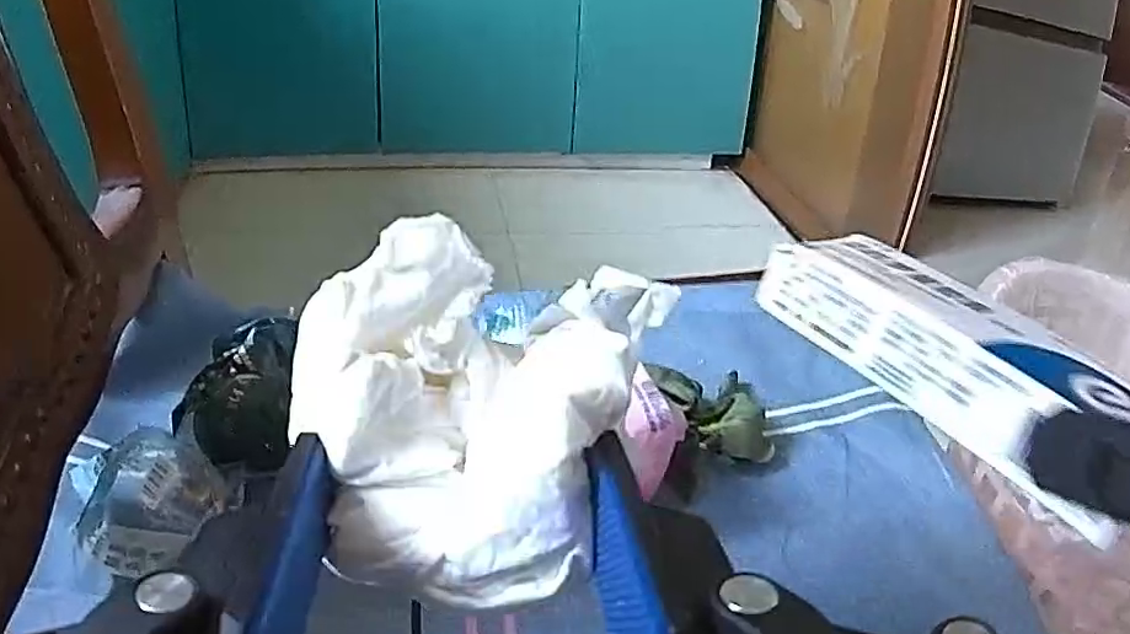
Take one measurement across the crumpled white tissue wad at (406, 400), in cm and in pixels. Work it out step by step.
Physical span: about 4.6 cm
Edge pixels: (293, 365), (585, 456)
Span in the image = sqrt((585 - 293)^2 + (456 - 365)^2) = 306 px
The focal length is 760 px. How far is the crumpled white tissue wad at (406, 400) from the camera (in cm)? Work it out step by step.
Distance = focal length * physical span / span in the image = 760 * 4.6 / 306 = 11.4 cm
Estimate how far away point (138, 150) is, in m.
0.37
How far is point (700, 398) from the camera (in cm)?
34.6
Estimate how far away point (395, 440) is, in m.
0.11
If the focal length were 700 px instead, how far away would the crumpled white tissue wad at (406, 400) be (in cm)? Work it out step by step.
Distance = focal length * physical span / span in the image = 700 * 4.6 / 306 = 10.5 cm
